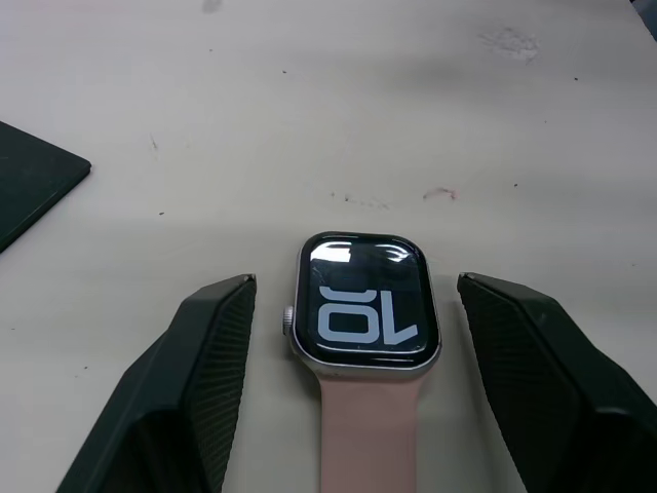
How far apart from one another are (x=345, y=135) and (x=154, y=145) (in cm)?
6.9

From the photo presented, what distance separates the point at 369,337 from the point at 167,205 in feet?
0.250

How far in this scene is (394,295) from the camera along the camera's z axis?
0.103 meters

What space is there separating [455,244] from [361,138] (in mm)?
55

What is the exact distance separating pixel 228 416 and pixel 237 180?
82mm

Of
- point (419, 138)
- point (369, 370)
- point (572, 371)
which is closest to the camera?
point (572, 371)

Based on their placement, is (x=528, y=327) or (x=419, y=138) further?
(x=419, y=138)

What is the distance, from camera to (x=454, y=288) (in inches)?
4.54

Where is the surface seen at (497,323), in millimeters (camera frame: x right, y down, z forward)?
(34, 15, 81)

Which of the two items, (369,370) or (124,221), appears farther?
(124,221)

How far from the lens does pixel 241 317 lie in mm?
81

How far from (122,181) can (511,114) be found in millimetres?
149

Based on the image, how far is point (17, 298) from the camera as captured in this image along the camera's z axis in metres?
0.108

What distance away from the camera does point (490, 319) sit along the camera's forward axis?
0.083 metres

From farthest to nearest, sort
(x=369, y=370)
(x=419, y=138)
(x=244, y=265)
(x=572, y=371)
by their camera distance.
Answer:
(x=419, y=138) → (x=244, y=265) → (x=369, y=370) → (x=572, y=371)

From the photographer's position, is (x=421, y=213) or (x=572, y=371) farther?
(x=421, y=213)

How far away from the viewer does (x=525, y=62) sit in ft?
0.611

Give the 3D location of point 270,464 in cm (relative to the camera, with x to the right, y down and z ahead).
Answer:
(-1.3, 4.8, 8.9)

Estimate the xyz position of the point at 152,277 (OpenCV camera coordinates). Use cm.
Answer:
(-4.9, 0.8, 11.3)

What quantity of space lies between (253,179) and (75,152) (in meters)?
0.062

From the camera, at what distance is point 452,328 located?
10.9 centimetres

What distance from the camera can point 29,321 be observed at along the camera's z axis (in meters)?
0.105

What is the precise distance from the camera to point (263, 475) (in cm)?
8.8
